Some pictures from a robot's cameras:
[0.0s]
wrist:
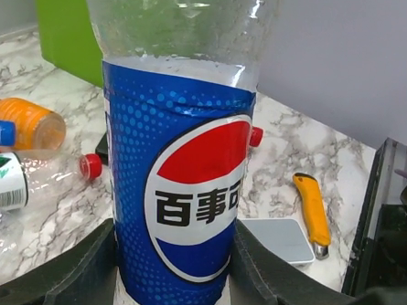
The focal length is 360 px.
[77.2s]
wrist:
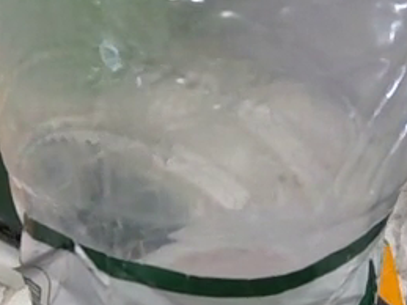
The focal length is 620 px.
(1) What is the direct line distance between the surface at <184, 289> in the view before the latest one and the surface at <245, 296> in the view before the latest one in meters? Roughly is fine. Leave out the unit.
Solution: 0.04
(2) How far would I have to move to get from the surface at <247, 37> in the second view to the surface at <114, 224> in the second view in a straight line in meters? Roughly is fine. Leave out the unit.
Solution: 0.03
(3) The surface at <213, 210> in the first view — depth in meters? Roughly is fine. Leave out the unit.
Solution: 0.11
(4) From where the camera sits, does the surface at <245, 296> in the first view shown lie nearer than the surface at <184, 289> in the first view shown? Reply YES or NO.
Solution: YES
